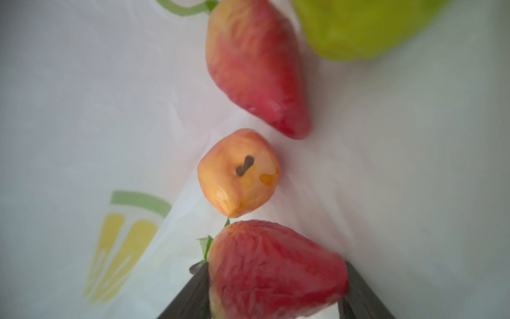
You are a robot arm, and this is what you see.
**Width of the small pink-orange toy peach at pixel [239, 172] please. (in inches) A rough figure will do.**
2 inches.

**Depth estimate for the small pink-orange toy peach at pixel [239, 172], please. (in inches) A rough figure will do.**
4 inches.

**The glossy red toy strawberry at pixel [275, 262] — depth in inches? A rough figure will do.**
3 inches.

